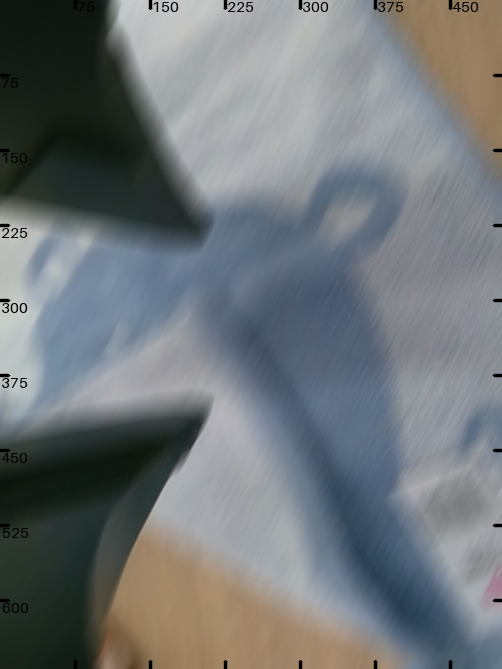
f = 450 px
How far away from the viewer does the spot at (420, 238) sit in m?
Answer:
Around 0.15 metres
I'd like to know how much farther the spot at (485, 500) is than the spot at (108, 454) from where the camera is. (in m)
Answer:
Around 0.04 metres
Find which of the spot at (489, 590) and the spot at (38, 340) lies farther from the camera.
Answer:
The spot at (38, 340)
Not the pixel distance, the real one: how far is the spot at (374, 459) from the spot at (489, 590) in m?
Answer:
Around 0.05 metres
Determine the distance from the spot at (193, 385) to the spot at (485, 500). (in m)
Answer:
Around 0.11 metres
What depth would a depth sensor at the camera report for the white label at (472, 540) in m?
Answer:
Around 0.14 metres
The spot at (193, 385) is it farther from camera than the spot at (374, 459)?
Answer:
Yes
